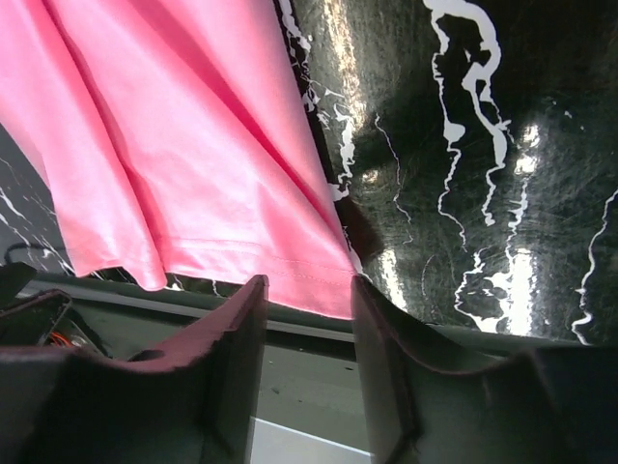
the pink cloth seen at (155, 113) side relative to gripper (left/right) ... left
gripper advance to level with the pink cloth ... 7.1 cm
